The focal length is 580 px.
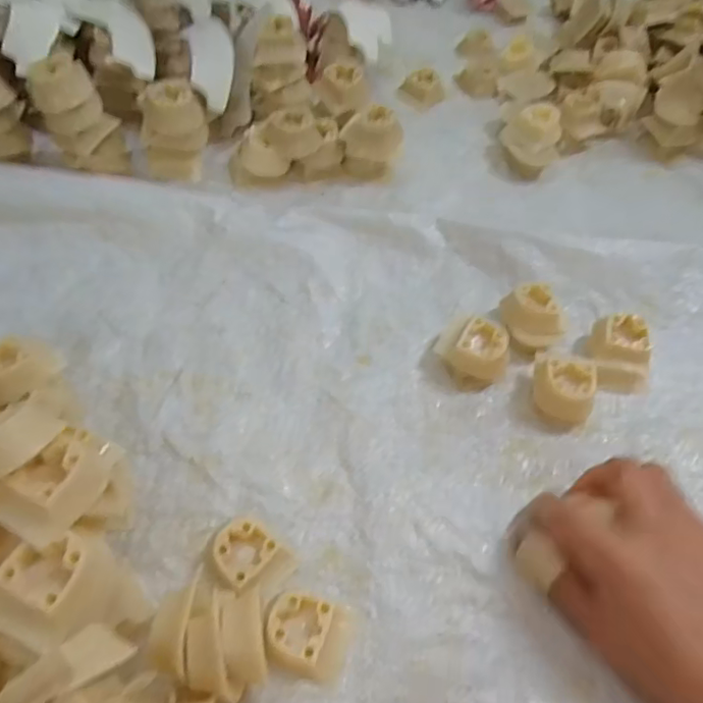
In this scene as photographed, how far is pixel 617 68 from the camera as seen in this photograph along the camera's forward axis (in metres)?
0.582

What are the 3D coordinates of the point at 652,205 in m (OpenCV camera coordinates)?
(0.271, -0.132, 0.524)

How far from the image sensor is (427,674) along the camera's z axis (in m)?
0.289

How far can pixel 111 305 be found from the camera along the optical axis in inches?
16.38

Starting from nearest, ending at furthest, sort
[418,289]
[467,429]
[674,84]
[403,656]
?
[403,656] < [467,429] < [418,289] < [674,84]

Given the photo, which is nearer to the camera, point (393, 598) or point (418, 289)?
point (393, 598)

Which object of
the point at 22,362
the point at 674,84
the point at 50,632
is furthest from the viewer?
the point at 674,84

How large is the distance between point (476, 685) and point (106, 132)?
0.452 m

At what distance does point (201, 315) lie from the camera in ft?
1.354

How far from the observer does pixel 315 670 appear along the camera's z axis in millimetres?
279

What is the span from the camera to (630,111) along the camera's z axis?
1.852ft

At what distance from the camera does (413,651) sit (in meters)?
0.293

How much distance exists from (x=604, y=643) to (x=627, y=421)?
6.12 inches

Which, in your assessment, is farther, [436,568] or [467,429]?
[467,429]

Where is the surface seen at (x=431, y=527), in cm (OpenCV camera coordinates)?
(4.5, 9.9, 33.0)

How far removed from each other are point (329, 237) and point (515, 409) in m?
0.186

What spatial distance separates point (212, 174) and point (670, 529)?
0.431 m

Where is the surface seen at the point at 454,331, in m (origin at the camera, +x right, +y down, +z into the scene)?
(0.069, -0.013, 0.388)

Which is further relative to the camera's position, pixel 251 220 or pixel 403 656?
pixel 251 220

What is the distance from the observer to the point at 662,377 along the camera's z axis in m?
0.410

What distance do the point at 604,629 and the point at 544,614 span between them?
3.4cm

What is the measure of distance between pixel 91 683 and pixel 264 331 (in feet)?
0.803

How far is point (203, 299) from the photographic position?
16.55 inches
